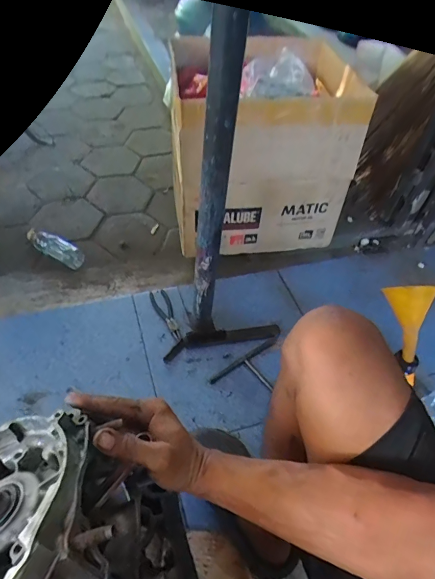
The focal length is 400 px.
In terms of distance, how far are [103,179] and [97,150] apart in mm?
179

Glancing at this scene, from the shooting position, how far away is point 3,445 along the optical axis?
1.197 feet

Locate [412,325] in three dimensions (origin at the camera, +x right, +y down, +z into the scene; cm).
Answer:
(30.5, 5.6, 61.9)

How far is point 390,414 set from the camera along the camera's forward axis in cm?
36.9

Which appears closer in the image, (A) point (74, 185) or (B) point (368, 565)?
(B) point (368, 565)

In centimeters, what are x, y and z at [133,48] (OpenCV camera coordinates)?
(-41.2, -118.0, 193.7)

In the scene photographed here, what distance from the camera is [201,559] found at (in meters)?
0.640

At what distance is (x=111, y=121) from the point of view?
152.4 cm

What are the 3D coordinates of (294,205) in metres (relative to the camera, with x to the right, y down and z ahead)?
(0.186, -0.203, 0.961)

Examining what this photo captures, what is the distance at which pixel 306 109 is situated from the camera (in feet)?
2.795

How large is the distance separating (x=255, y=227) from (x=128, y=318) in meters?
0.382

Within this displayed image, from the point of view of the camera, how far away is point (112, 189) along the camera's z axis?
4.231 feet

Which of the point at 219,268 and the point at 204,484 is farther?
the point at 219,268

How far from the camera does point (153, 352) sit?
88.0 cm

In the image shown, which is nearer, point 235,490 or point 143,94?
point 235,490

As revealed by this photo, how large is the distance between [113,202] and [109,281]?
1.134 feet

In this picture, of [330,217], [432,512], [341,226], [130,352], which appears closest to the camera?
[432,512]

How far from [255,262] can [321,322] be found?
0.731 meters

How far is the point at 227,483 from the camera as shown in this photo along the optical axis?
0.370 m

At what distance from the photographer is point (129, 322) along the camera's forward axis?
0.924m

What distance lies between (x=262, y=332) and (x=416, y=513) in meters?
0.626

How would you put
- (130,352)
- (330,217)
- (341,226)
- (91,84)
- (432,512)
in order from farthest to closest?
(91,84)
(341,226)
(330,217)
(130,352)
(432,512)

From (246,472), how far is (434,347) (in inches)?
29.66
